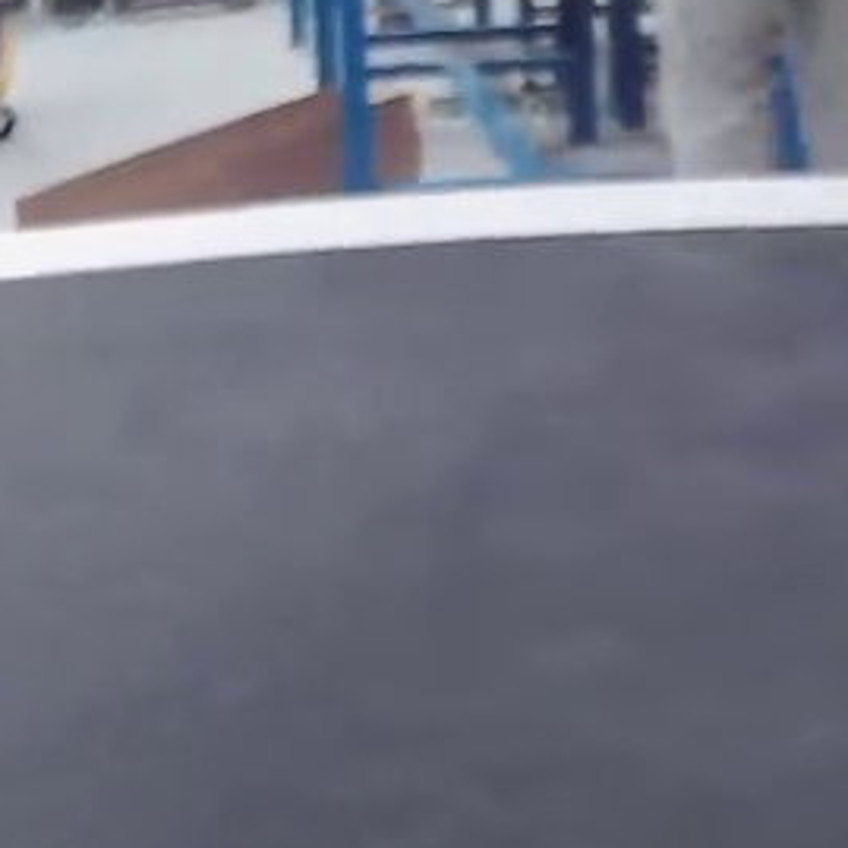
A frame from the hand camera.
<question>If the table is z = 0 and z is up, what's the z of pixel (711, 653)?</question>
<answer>about 0.0 centimetres</answer>
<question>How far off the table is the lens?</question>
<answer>about 27.5 centimetres</answer>
